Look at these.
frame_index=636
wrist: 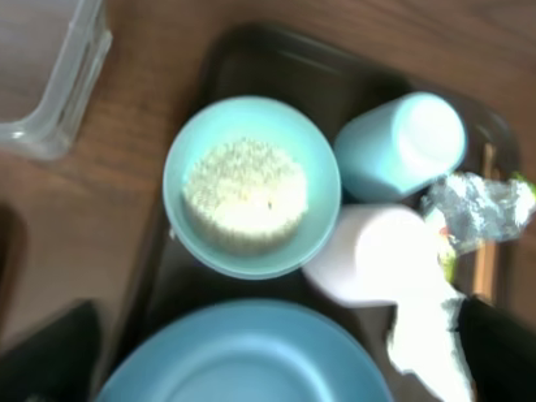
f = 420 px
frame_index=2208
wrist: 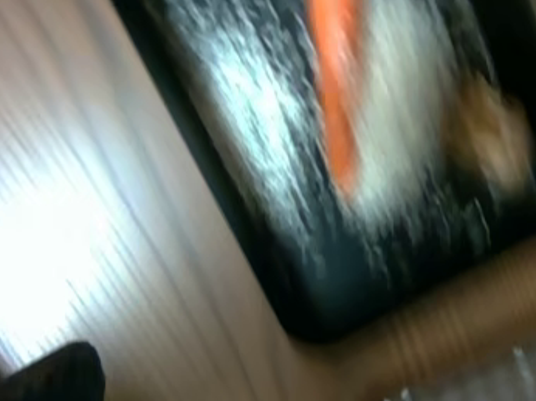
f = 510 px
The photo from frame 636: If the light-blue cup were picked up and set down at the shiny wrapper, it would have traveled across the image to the right.
